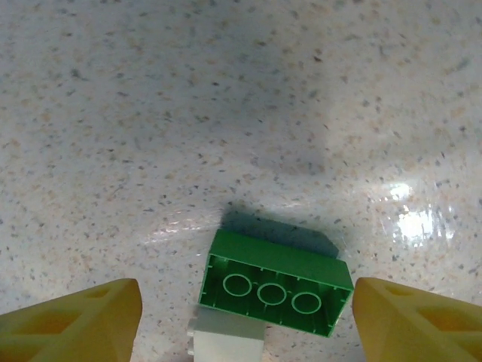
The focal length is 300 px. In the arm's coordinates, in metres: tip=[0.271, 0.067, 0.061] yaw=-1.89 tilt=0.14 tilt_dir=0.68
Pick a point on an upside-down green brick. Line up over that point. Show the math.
Upside-down green brick: at (275, 283)
Where the gripper would land: (258, 216)
Error right in the picture ≈ 0.009 m
Error up in the picture ≈ -0.021 m
Picture right, in the arm's axes = (cos(yaw), sin(yaw)) = (cos(-1.89), sin(-1.89)) = (-0.314, -0.949)
Picture up, in the arm's axes = (-sin(yaw), cos(yaw)) = (0.949, -0.314)
Move = error right × picture right + error up × picture up = 0.009 × (-0.314, -0.949) + (-0.021) × (0.949, -0.314) = (-0.023, -0.002) m
New position = tip + move = (0.271, 0.067) + (-0.023, -0.002) = (0.248, 0.065) m
Distance to move = √((-0.023)² + (-0.002)²) = 0.023 m
Lined up before moving (within 0.02 m)? 0.023 ≥ 0.02, so no
